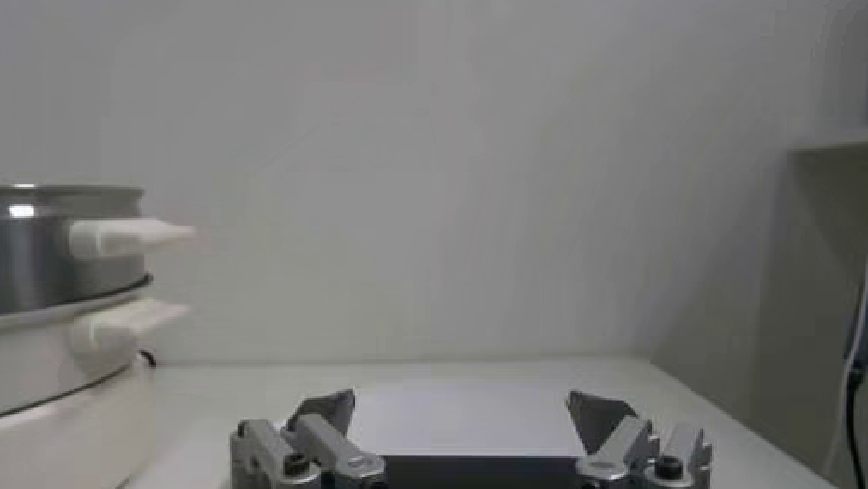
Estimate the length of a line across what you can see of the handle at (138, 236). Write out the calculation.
Real size ≈ 8.6 cm
Edge pixels: (69, 240), (192, 234)
Size in the image = √((192 − 69)² + (240 − 234)²) = 123 px
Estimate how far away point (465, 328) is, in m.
0.731
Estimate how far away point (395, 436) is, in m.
0.494
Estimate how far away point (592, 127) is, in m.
0.706
